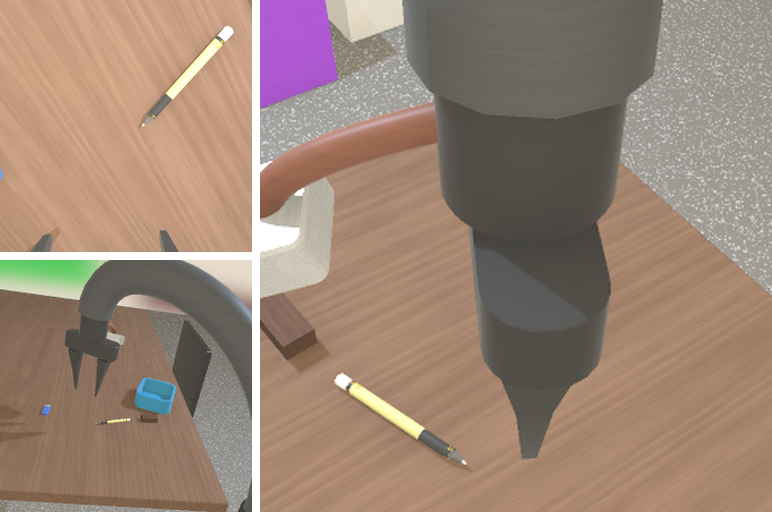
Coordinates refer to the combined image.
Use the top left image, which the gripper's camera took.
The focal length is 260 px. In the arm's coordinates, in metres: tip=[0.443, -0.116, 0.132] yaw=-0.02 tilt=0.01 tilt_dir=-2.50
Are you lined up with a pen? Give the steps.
Pen: pixel (189, 74)
Where the gripper would land: (112, 155)
Gap right in the picture ≈ 0.063 m
Gap up in the picture ≈ 0.070 m
Picture right, in the arm's axes = (cos(yaw), sin(yaw)) = (cos(-0.02), sin(-0.02)) = (1.000, -0.020)
Picture up, in the arm's axes = (-sin(yaw), cos(yaw)) = (0.020, 1.000)
Move = gap right × picture right + gap up × picture up = 0.063 × (1.000, -0.020) + 0.070 × (0.020, 1.000) = (0.064, 0.069) m
Target = tip + move = (0.443, -0.116) + (0.064, 0.069) = (0.507, -0.047) m
Distance to move = √(0.064² + 0.069²) = 0.094 m
Lined up (within 0.02 m)? 0.094 ≥ 0.02, so no
